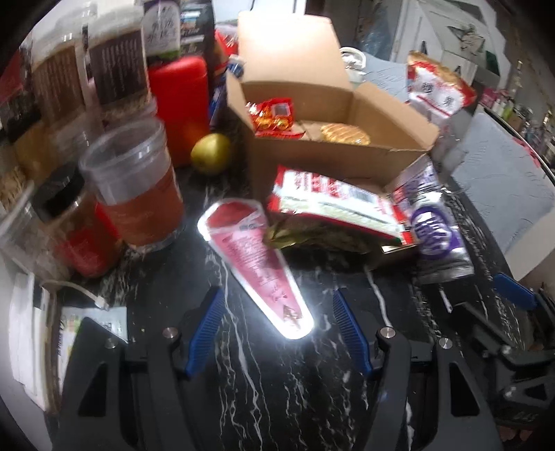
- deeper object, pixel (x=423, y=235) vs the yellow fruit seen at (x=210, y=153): the yellow fruit seen at (x=210, y=153)
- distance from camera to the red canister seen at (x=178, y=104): 20.0 centimeters
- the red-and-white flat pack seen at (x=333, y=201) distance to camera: 17.3 centimeters
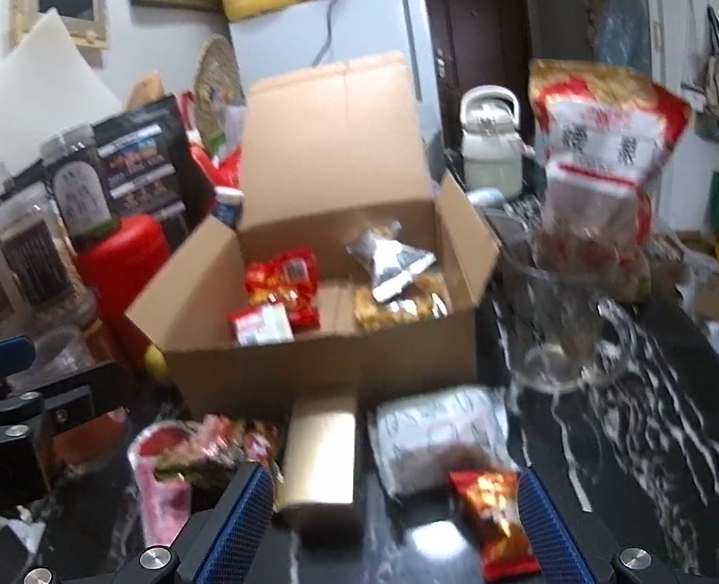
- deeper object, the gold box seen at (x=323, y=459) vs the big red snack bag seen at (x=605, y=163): the big red snack bag
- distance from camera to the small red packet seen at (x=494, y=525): 20.2 centimeters
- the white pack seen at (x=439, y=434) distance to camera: 24.3 centimeters
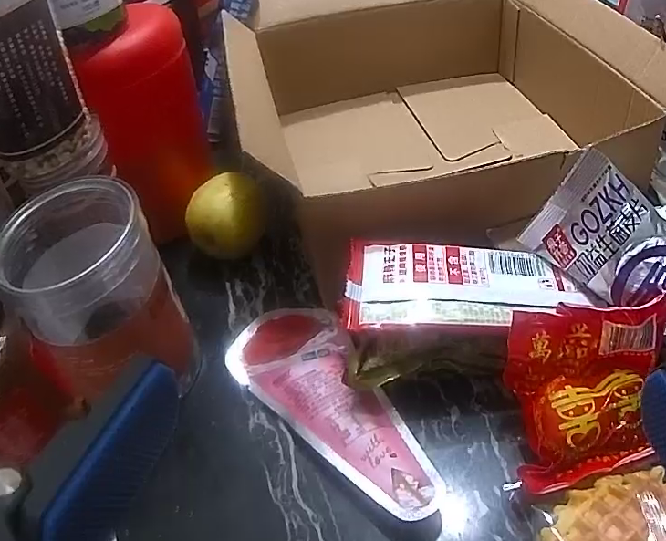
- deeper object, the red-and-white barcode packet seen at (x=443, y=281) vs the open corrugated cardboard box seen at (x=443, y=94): the open corrugated cardboard box
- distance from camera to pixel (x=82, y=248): 28.0 centimeters
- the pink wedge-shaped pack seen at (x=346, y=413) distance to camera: 27.1 centimeters
